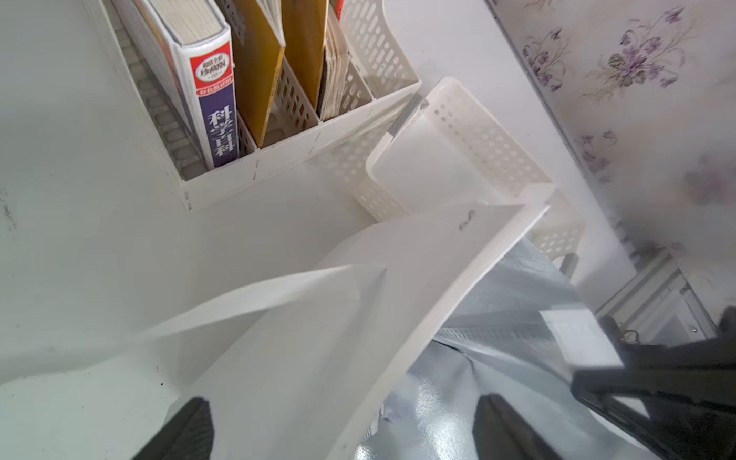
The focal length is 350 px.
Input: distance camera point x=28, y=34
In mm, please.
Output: 378mm
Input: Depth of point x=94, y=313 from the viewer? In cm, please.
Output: 34.9cm
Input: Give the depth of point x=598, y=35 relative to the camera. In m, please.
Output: 0.677m
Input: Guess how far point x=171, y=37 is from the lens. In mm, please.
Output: 189mm
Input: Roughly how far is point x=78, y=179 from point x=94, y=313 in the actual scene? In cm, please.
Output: 13.9cm
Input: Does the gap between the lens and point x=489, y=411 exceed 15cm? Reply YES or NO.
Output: NO
